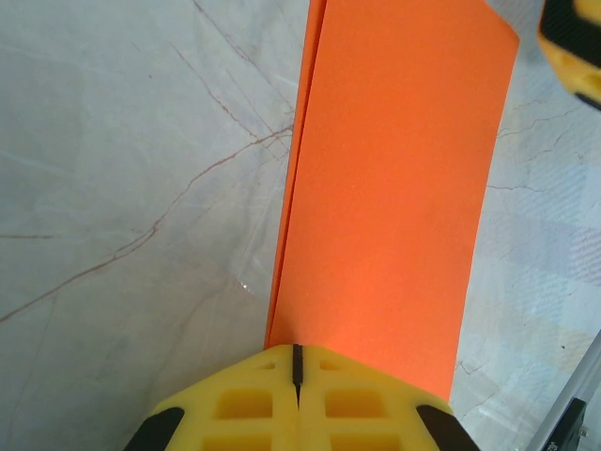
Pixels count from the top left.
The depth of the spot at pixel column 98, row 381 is 6.4 cm.
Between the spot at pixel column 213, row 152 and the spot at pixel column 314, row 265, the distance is 3.8 cm.
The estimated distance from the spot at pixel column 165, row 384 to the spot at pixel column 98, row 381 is 1.3 cm.
